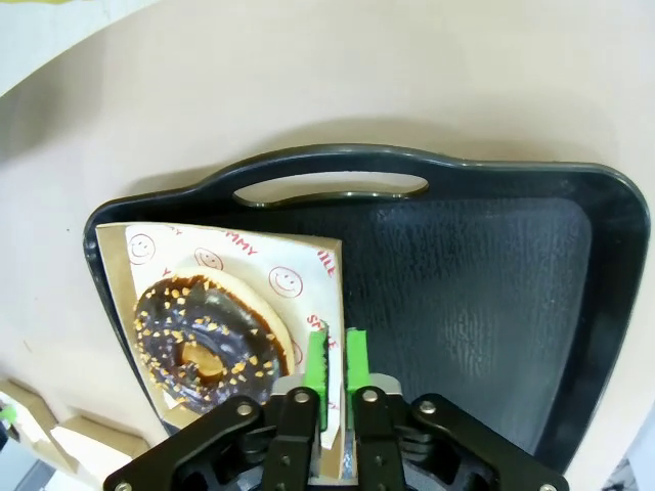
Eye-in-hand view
### Point column 551, row 146 is it farther from camera than point column 103, row 393? Yes or no?
no

### Work out whether point column 207, row 322 or point column 247, row 446 is the more distant one. Answer in a sentence.
Point column 207, row 322 sits farther back.

### how far away is point column 477, row 151 from the camera in this shot
Report lengths in centimetres. No need to be exact. Tell me briefly.
Close to 15 cm.

### Which sits in front relative to the camera, point column 500, row 125 or point column 557, row 444? Tell me briefly.
Looks like point column 500, row 125.

### Taking depth into account, what's the distance between point column 207, row 322 and point column 247, row 446, in centimetres? No need to be exact. Tell me briefly.
Looks like 7 cm.

